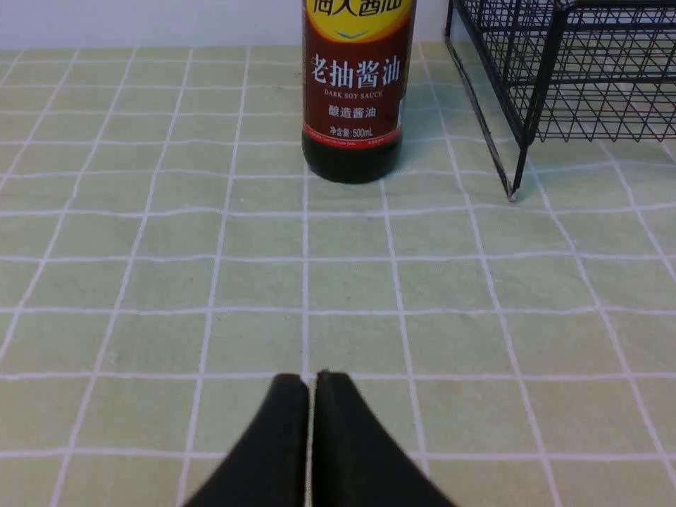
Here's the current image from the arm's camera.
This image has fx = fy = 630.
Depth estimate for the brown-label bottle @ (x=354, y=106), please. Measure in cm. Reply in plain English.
That's 36.8 centimeters.
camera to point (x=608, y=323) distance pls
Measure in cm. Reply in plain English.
Approximately 32.5 centimeters.
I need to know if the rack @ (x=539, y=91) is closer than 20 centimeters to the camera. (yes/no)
No
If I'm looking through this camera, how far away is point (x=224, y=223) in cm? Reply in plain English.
Estimated at 37.5 centimeters.
